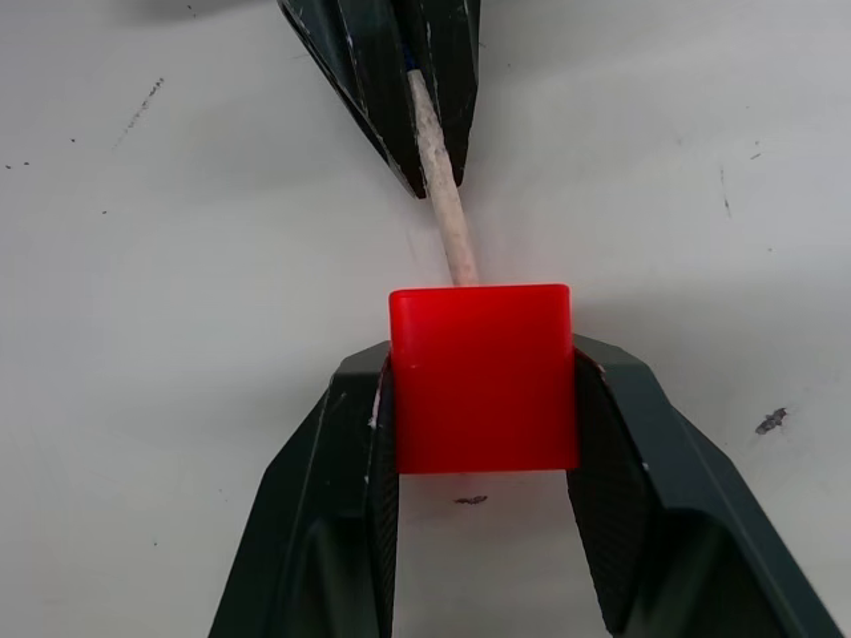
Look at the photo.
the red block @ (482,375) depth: 8.0 cm
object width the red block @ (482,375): 2.7 cm
